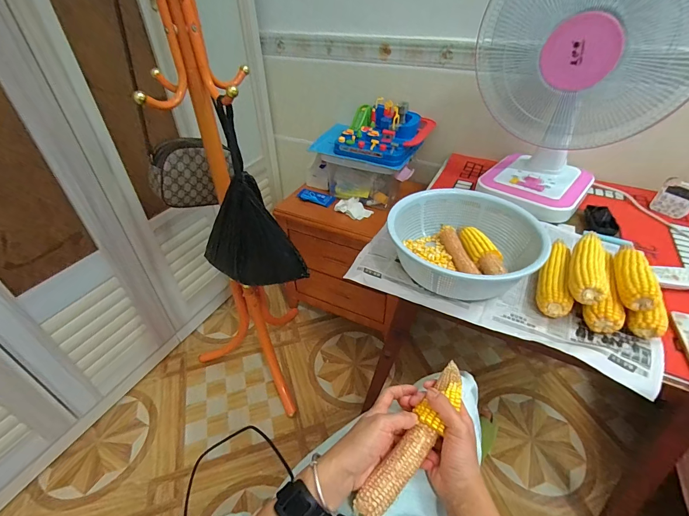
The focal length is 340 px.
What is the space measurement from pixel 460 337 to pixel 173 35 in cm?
128.2

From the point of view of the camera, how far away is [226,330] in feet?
4.76

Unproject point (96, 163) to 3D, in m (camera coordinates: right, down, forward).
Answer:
(-0.650, -0.247, 0.883)

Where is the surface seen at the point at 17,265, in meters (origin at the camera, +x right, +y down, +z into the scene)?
(-0.782, 0.017, 0.805)

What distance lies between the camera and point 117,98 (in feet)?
2.88

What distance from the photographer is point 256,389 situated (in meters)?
1.19

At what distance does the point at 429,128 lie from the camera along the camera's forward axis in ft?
3.56

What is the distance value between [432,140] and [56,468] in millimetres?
1918

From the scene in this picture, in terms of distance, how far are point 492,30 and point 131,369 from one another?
1.45 meters

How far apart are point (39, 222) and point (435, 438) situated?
996 mm

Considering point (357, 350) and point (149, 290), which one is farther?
point (357, 350)

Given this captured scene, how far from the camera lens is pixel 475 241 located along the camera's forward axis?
2.231 ft

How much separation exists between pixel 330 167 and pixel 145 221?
0.61 meters

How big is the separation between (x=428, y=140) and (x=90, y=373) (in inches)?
65.17

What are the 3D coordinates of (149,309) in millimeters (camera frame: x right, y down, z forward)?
(-673, 176, 1160)

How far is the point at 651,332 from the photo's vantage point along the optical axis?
1.787 feet

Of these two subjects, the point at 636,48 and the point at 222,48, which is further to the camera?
the point at 222,48

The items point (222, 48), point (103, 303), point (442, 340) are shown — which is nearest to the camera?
point (103, 303)

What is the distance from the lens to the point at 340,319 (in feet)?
4.62

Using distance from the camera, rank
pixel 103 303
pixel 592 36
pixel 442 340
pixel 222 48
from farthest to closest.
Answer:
pixel 442 340 > pixel 222 48 > pixel 103 303 > pixel 592 36

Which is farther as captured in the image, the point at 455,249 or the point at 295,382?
the point at 295,382

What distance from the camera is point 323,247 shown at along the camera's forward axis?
1201mm

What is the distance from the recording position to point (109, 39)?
2.678 ft
